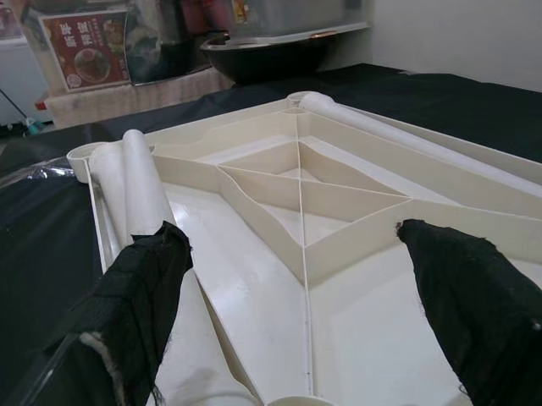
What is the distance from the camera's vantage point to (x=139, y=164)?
1.059 feet

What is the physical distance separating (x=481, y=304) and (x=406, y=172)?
29.4 centimetres

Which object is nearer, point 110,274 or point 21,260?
point 110,274

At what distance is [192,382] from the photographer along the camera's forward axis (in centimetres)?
12.1

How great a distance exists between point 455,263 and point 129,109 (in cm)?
108.8

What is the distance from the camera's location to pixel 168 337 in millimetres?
88

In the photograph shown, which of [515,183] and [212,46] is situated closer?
[515,183]

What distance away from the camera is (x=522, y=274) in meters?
0.067

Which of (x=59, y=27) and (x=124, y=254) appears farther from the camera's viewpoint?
(x=59, y=27)

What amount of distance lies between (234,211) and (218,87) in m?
0.863

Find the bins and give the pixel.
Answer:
[356,313]

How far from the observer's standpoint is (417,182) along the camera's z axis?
333mm

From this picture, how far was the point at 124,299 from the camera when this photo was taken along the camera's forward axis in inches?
2.53

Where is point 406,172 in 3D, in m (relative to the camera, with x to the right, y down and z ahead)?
(0.133, -0.031, 0.344)

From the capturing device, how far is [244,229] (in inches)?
11.51

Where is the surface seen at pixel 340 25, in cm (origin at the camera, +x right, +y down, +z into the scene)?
(15.7, -41.9, 80.8)

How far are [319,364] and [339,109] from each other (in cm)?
34.6

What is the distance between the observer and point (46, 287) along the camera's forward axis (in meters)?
0.266
